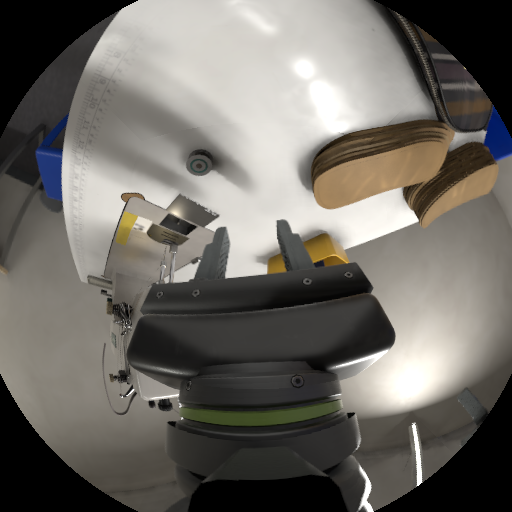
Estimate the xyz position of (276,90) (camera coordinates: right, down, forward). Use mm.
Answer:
(15, -125, 84)

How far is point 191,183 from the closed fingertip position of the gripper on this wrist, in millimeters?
89

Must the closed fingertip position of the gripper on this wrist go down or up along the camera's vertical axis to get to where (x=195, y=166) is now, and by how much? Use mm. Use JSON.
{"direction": "up", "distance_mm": 60}

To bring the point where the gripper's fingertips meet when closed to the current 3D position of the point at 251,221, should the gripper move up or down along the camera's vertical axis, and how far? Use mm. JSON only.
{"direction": "up", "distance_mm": 28}

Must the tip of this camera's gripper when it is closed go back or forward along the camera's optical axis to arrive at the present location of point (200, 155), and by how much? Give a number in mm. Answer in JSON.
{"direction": "back", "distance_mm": 36}

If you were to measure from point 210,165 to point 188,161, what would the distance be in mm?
21

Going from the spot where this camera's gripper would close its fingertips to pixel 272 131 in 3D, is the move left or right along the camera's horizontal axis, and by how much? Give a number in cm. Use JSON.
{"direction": "right", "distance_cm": 1.8}

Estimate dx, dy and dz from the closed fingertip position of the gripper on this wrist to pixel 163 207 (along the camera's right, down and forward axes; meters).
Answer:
(-0.118, -0.041, 0.031)

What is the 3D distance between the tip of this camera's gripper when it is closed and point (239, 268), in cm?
26.8

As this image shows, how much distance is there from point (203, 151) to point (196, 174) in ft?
0.078

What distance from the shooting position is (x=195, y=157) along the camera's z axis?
4.99 inches

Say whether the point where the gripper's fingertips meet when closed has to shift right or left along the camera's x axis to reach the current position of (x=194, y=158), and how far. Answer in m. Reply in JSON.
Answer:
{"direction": "left", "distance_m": 0.052}

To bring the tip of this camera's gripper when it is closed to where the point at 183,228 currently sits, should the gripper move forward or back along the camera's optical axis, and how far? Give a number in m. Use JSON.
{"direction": "forward", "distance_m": 0.100}

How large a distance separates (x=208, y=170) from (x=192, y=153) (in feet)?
0.078

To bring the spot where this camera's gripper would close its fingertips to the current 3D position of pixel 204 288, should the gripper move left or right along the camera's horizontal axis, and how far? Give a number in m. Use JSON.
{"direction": "left", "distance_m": 0.020}

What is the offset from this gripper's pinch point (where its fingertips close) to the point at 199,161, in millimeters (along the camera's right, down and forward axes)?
(-48, -63, -31)

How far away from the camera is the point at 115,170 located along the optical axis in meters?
0.122

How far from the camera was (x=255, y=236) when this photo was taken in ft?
0.940

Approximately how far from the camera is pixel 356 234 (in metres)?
0.304

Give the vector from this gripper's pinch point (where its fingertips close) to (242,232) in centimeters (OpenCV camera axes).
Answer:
(-1.8, -1.5, 10.9)
